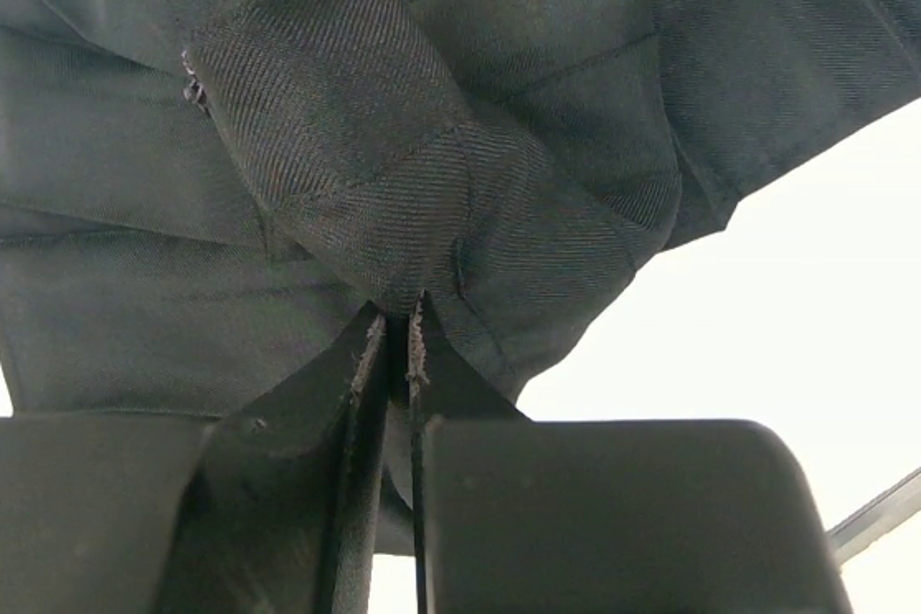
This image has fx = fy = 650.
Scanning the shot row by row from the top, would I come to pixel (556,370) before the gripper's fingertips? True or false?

False.

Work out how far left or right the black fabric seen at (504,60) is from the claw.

31 mm right.

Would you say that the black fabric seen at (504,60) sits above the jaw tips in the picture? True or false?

True.

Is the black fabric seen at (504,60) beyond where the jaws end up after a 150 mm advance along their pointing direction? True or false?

False.

